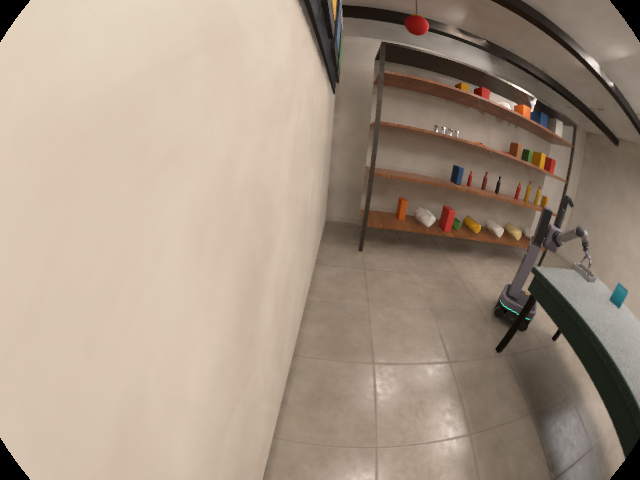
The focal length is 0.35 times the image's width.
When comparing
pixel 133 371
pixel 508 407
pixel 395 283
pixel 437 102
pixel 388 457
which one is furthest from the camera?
pixel 437 102

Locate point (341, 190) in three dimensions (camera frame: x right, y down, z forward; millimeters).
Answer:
(332, -764, 3433)

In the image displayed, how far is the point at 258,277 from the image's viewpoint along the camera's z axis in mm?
583

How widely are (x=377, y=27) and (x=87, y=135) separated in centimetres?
342.3

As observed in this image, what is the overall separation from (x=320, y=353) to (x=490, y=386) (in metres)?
1.299

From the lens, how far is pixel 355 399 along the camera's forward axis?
1.104m

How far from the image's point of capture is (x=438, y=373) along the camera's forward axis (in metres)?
1.237

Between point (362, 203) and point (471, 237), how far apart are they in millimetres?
1595

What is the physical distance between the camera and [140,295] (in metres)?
0.179

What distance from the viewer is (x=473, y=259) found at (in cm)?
277.4

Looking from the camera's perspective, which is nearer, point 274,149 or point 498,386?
point 274,149

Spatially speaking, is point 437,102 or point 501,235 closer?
point 437,102

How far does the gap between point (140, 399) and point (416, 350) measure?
1.708m

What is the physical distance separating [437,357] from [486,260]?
7.302 ft

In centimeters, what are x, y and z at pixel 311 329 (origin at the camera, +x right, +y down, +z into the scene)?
(-6.4, 67.4, 161.8)

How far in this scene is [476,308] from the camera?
6.031 feet

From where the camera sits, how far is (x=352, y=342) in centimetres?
152.1

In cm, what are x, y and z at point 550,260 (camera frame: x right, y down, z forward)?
(468.2, 41.6, 288.3)

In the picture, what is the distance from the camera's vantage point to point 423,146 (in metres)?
2.657

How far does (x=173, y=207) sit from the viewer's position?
22.7 centimetres

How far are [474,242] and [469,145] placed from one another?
5.950 feet

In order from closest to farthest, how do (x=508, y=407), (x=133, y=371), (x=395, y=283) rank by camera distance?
(x=133, y=371) < (x=508, y=407) < (x=395, y=283)
